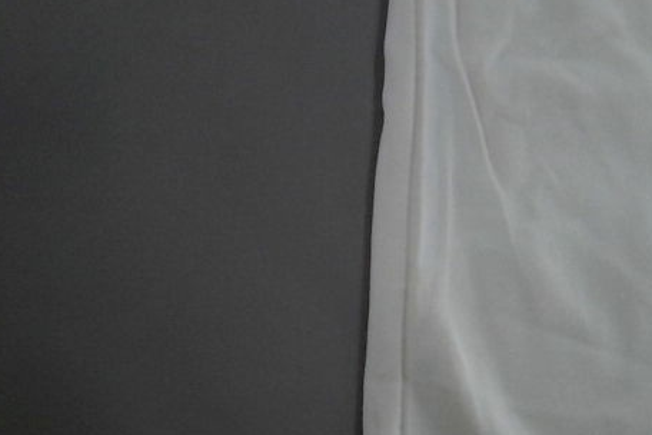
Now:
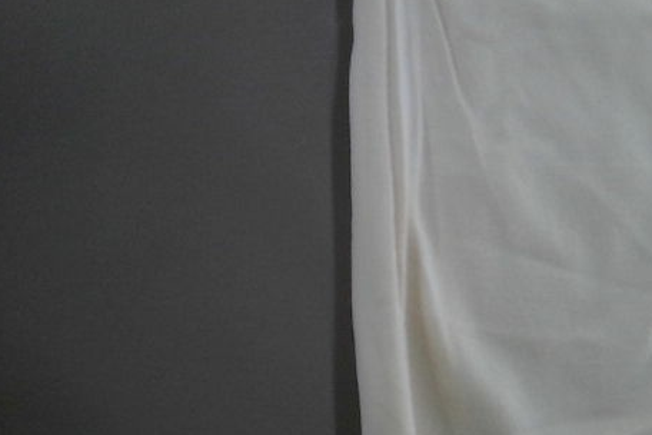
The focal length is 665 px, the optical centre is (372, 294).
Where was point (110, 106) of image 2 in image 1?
[154, 180]
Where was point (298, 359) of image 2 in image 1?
[330, 432]
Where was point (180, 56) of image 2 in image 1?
[223, 132]
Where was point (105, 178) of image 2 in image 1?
[147, 250]
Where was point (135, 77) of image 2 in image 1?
[178, 152]
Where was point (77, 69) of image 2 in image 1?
[123, 143]
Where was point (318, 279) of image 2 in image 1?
[351, 353]
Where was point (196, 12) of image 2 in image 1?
[239, 89]
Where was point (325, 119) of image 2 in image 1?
[361, 195]
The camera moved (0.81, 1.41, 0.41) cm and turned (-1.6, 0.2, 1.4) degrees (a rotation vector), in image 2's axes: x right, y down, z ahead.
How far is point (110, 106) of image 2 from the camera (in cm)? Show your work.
In image 1: (154, 180)
Lens distortion: small
Corrected for the turn = (154, 180) rotated by (1.6, -0.2, -1.4) degrees = (147, 166)
Parallax in y = 166 − 106 = 60 px
Pixels from centre = 166 − 294 = -128 px
Depth = (focal length × move down − pixels from centre × move ahead) / parallax = (665 × 1.41 − (-128) × 0.41) / 60 = (937.65 − (-52.48)) / 60 = 990.13 / 60 = 16.5 cm
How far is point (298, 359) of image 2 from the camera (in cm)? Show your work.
In image 1: (330, 432)
Lens distortion: small
Corrected for the turn = (330, 432) rotated by (1.6, -0.2, -1.4) degrees = (331, 414)
Parallax in y = 414 − 359 = 55 px
Pixels from centre = 414 − 294 = 120 px
Depth = (focal length × move down − pixels from centre × move ahead) / parallax = (665 × 1.41 − 120 × 0.41) / 55 = (937.65 − 49.2) / 55 = 888.45 / 55 = 16.2 cm
